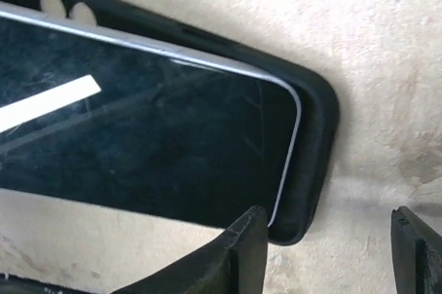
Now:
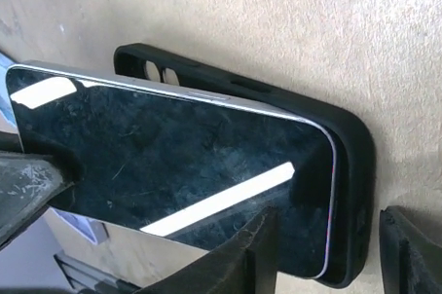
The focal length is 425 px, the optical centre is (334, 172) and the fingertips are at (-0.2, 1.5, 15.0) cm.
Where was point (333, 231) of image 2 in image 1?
[284, 190]
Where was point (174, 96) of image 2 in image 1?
[111, 42]
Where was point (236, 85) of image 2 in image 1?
[189, 34]
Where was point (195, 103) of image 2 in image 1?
[139, 53]
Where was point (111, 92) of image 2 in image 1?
[12, 30]
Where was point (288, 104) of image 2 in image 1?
[258, 61]
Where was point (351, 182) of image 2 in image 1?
[314, 141]
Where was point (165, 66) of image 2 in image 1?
[78, 1]
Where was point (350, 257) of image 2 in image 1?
[304, 218]
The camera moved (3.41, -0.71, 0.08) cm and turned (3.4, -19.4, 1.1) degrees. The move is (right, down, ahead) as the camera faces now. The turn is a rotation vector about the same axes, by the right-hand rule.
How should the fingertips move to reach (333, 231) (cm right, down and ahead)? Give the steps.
In image 1: (284, 190)
Lens distortion: small
With the camera's turn undone = (284, 190) rotated by (-3.4, 19.4, -1.1) degrees = (430, 216)
Shift in x = 430 - 333 = 97 px
Pixels from centre = 430 - 334 = 96 px
Depth = (focal length × move right - pixels from centre × move ahead) / shift = (425 × 3.41 - 96 × 0.08) / 97 = (1449.25 - 7.68) / 97 = 1441.57 / 97 = 14.9 cm
Right of the camera = (x - centre x) × depth / focal length = (333 - 334) × 14.9 / 425 = 0.0 cm
Down from the camera = (y - centre y) × depth / focal length = (231 - 172) × 14.9 / 425 = 2.1 cm
Offset = (right, down, depth) - fingertips = (0.0, 2.1, 14.9) - (-0.2, 1.5, 15.0) = (0.2, 0.6, -0.1) cm
Between the fingers? yes
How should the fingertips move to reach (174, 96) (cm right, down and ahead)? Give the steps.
In image 1: (111, 42)
Lens distortion: small
With the camera's turn undone = (111, 42) rotated by (-3.4, 19.4, -1.1) degrees = (272, 84)
Shift in x = 272 - 174 = 98 px
Pixels from centre = 272 - 334 = -62 px
Depth = (focal length × move right - pixels from centre × move ahead) / shift = (425 × 3.41 - (-62) × 0.08) / 98 = (1449.25 - (-4.96)) / 98 = 1454.21 / 98 = 14.8 cm
Right of the camera = (x - centre x) × depth / focal length = (174 - 334) × 14.8 / 425 = -5.6 cm
Down from the camera = (y - centre y) × depth / focal length = (96 - 172) × 14.8 / 425 = -2.6 cm
Offset = (right, down, depth) - fingertips = (-5.6, -2.6, 14.8) - (-0.2, 1.5, 15.0) = (-5.4, -4.1, -0.2) cm
Between the fingers? no
